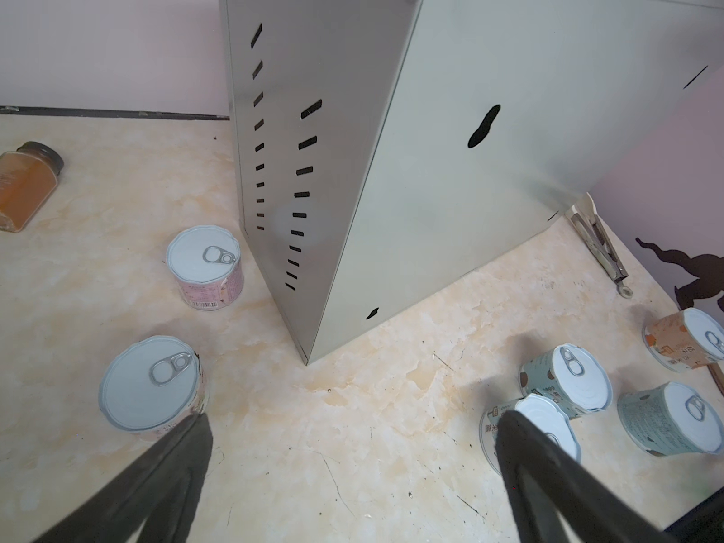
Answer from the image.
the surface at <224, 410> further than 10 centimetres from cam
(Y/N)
Y.

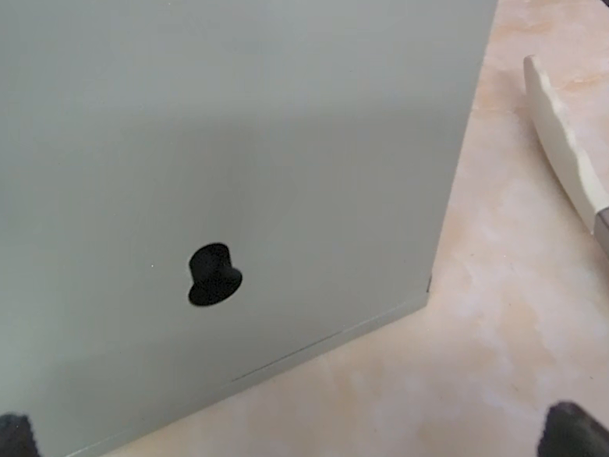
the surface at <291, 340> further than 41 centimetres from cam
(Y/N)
N.

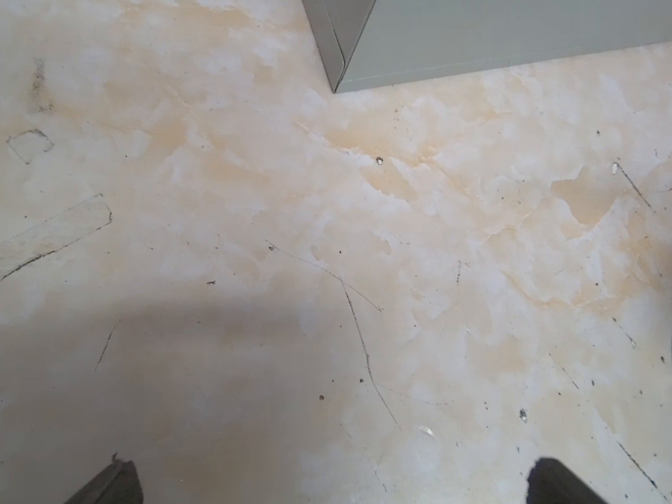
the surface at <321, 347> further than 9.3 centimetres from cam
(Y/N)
Y.

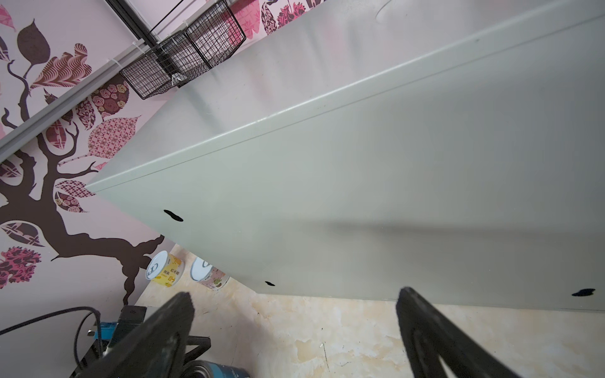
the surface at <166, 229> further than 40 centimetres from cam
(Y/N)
N.

